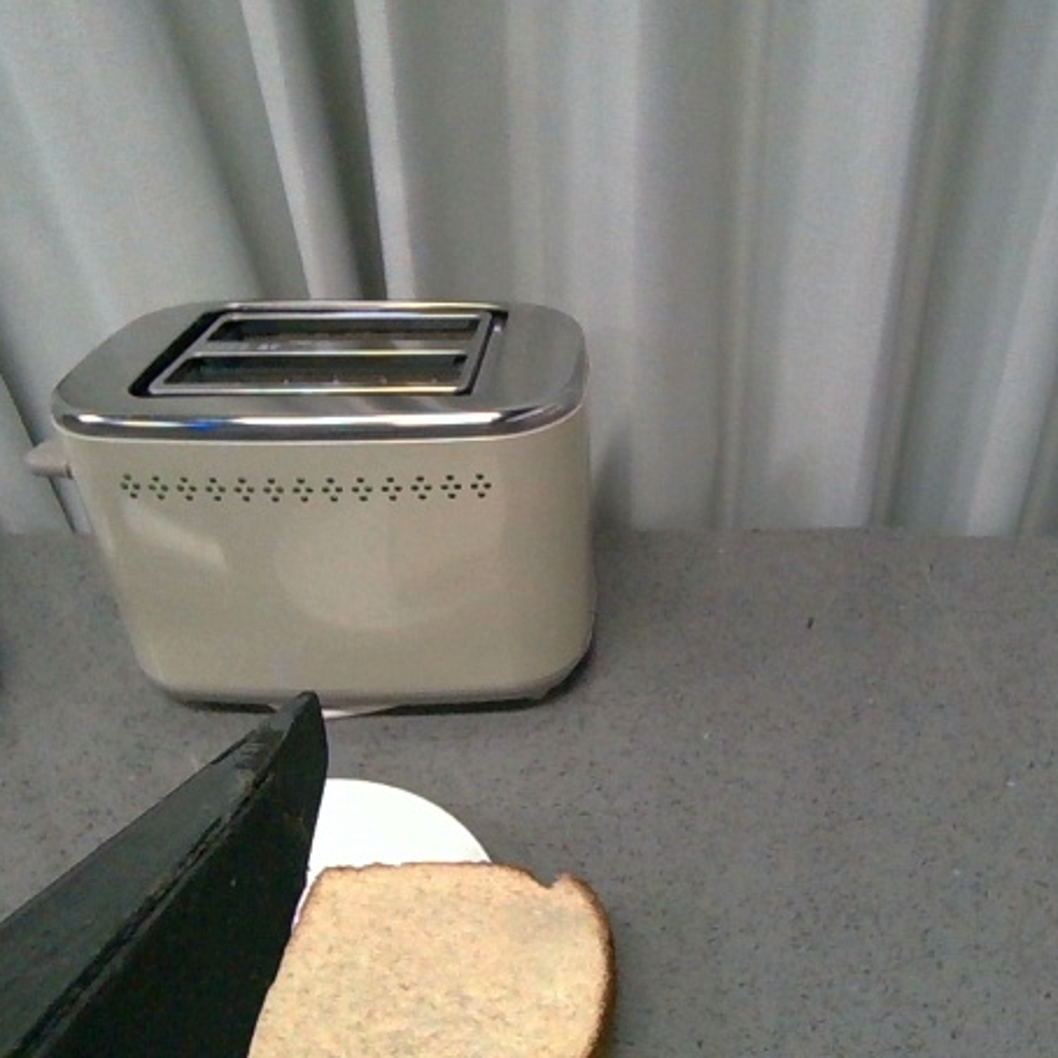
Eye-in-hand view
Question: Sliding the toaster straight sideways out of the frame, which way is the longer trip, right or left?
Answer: right

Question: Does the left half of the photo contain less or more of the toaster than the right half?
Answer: more

